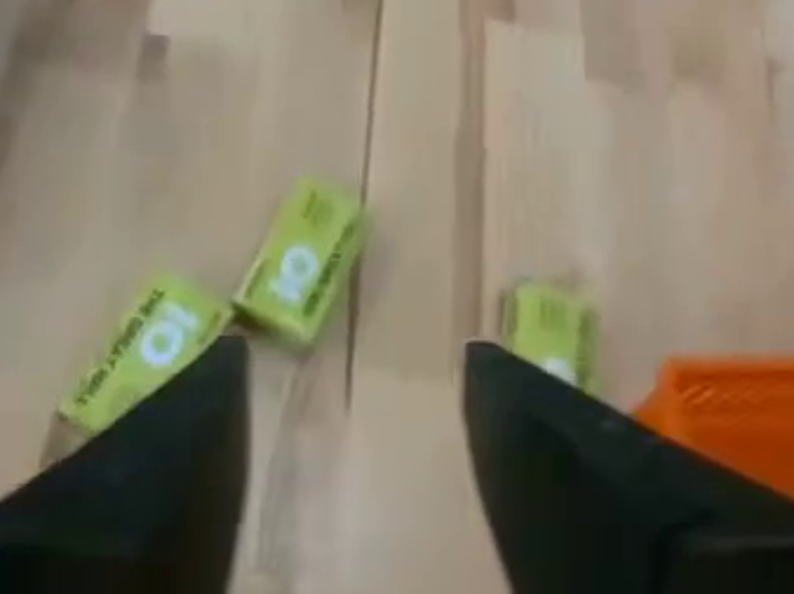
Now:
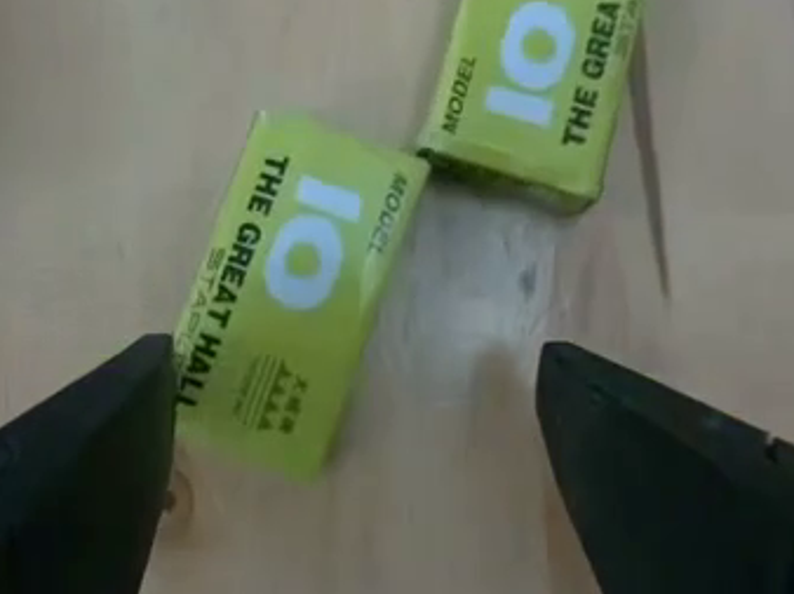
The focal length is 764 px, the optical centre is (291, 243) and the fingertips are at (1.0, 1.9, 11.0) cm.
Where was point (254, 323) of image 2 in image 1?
[128, 368]
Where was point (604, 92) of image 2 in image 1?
[327, 295]
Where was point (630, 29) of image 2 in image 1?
[346, 268]
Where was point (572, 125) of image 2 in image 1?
[307, 307]
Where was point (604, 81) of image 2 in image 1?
[328, 290]
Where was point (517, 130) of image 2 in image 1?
[281, 303]
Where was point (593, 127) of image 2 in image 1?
[317, 311]
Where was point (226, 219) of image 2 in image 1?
[125, 315]
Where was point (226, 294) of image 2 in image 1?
[117, 351]
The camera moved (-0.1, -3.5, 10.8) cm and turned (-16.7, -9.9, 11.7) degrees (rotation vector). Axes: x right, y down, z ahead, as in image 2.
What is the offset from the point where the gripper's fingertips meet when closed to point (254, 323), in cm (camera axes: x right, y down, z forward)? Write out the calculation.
Same point in image 1: (128, 368)
Lens distortion: small
With the camera's turn undone = (128, 368) rotated by (16.7, 9.9, -11.7) degrees = (269, 161)
Parallax in y = 161 − 323 = -162 px
Pixels from centre = 161 − 243 = -82 px
Depth = (focal length × move down − pixels from centre × move ahead) ÷ parallax = (764 × (-3.5) − (-82) × 10.8) ÷ (-162) = (-2674 − (-885.6)) ÷ (-162) = -1788.4 ÷ (-162) = 11.0 cm
Right of the camera = (x − centre x) × depth ÷ focal length = (254 − 291) × 11.0 ÷ 764 = -0.5 cm
Down from the camera = (y − centre y) × depth ÷ focal length = (323 − 243) × 11.0 ÷ 764 = 1.2 cm
From the fingertips = (right, down, depth) − fingertips = (-0.5, 1.2, 11.0) − (1.0, 1.9, 11.0) = (-1.5, -0.7, 0.0) cm
If I closed now, would that point be between the fingertips? yes
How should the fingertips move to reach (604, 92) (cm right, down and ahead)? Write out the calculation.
Same point in image 1: (327, 295)
Lens distortion: small
With the camera's turn undone = (327, 295) rotated by (16.7, 9.9, -11.7) degrees = (451, 46)
Parallax in x = 451 − 604 = -153 px
Pixels from centre = 451 − 291 = 160 px
Depth = (focal length × move right − pixels from centre × move ahead) ÷ parallax = (764 × (-0.1) − 160 × 10.8) ÷ (-153) = (-76.4 − 1728) ÷ (-153) = -1804.4 ÷ (-153) = 11.8 cm
Right of the camera = (x − centre x) × depth ÷ focal length = (604 − 291) × 11.8 ÷ 764 = 4.8 cm
Down from the camera = (y − centre y) × depth ÷ focal length = (92 − 243) × 11.8 ÷ 764 = -2.3 cm
From the fingertips = (right, down, depth) − fingertips = (4.8, -2.3, 11.8) − (1.0, 1.9, 11.0) = (3.8, -4.2, 0.8) cm
If I closed now, would that point be between the fingertips? no
